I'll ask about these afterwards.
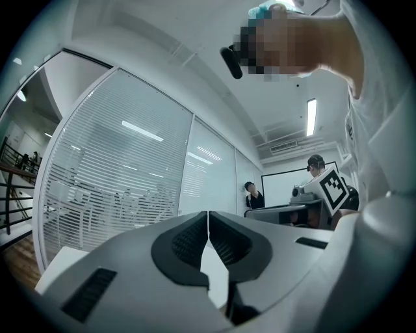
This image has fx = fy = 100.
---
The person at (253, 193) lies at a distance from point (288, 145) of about 229 cm.
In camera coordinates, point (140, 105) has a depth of 70 cm.
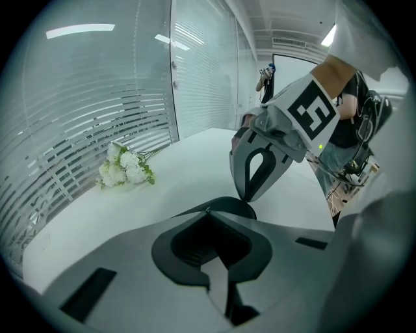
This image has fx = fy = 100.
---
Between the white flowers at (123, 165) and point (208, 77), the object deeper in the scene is point (208, 77).
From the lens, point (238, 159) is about 13 cm away.
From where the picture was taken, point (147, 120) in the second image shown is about 33 cm away.
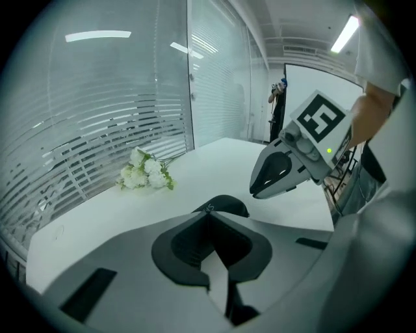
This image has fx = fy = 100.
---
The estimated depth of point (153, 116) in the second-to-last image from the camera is 34 cm.
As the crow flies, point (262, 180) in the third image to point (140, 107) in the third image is 43 cm.
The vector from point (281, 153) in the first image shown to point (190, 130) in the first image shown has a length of 314 cm.
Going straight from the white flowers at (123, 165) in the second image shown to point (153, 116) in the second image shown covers 27 cm.
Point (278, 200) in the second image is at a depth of 18 cm.
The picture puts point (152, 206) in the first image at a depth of 67 cm.
